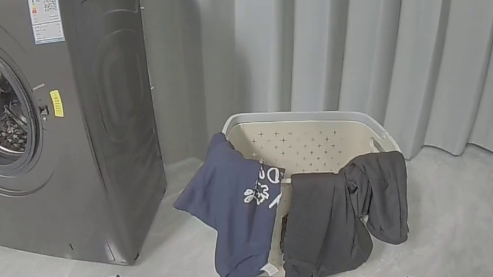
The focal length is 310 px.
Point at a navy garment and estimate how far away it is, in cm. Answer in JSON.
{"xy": [235, 192], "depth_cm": 56.6}
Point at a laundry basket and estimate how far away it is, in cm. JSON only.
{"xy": [294, 142], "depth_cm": 83.3}
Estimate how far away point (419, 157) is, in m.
1.25
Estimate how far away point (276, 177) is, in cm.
57.0
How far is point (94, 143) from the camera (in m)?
0.59
